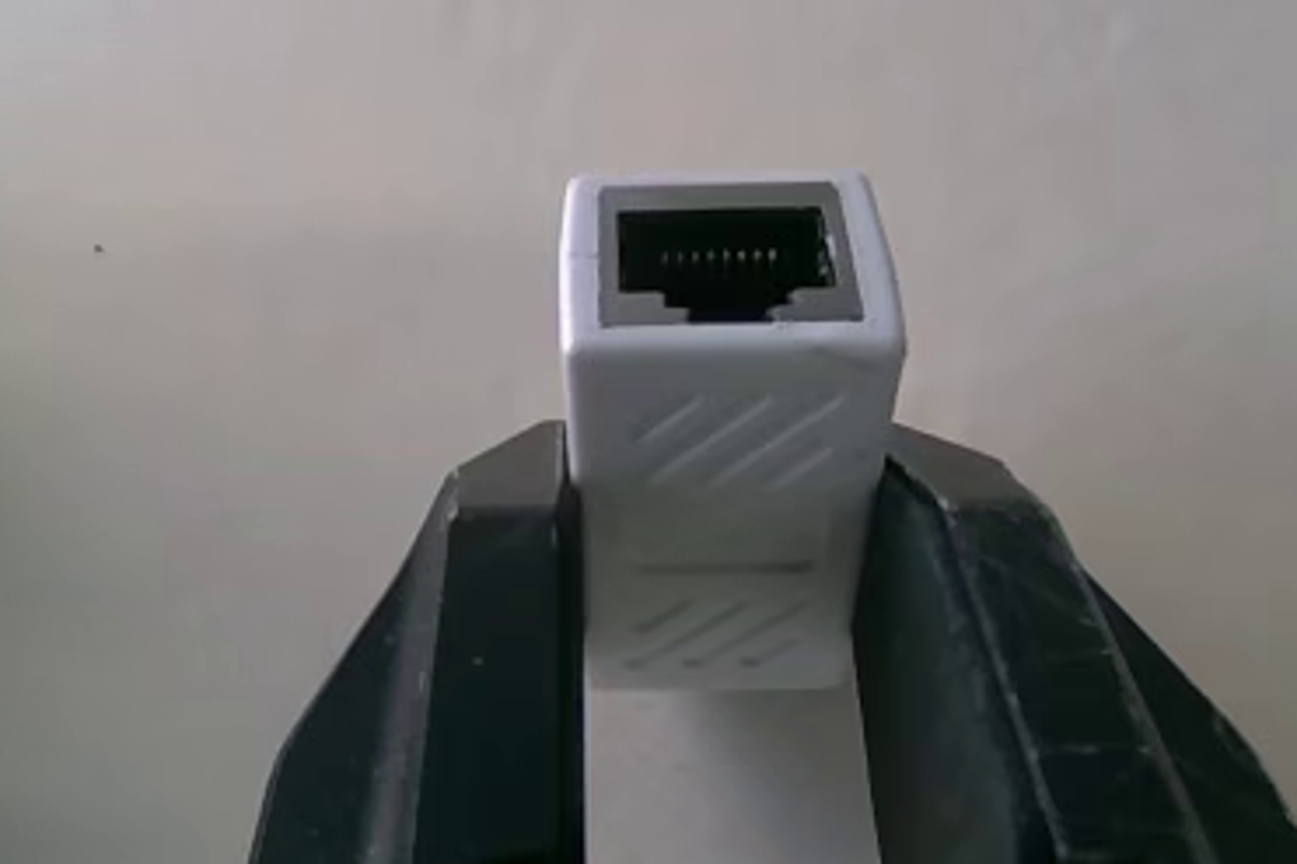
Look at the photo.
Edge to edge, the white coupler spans two centimetres.
